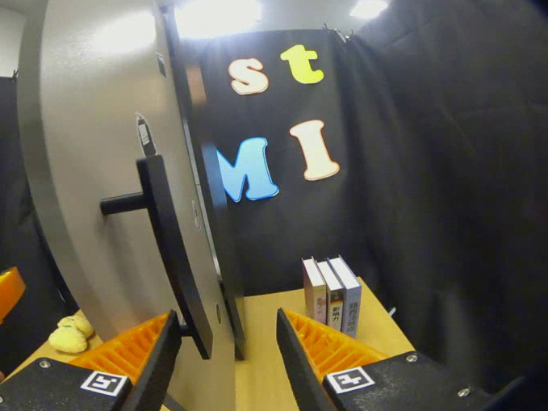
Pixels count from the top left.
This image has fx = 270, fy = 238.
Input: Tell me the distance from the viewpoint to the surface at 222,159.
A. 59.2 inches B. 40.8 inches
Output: B
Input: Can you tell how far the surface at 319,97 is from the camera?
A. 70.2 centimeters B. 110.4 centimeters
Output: B
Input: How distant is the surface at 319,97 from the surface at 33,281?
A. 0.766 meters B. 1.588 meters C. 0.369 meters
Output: B
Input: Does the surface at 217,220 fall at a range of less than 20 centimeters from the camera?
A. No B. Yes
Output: A
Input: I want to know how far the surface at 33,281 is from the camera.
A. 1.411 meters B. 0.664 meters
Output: B
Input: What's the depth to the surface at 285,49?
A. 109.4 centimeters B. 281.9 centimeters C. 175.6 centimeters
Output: A
